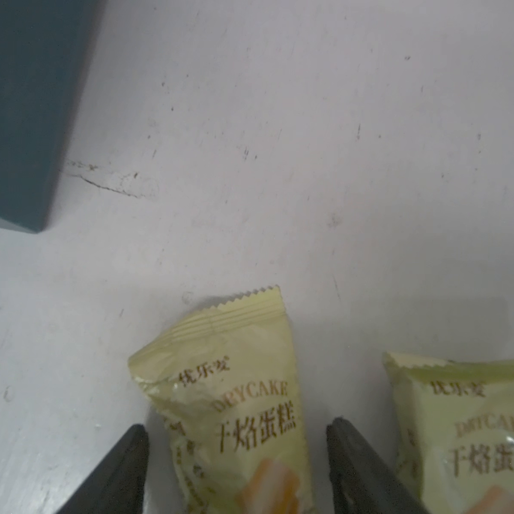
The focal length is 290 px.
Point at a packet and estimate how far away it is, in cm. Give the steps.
Pixel: (215, 373)
Endpoints: (168, 432), (300, 398)
Size in the image = √((300 − 168)² + (432 − 398)²) = 136 px
Real size ≈ 3.9 cm
Depth = focal length × real size / size in the image = 290 × 3.9 / 136 = 8.3 cm
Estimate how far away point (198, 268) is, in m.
0.110
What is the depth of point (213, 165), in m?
0.118
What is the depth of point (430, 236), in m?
0.113
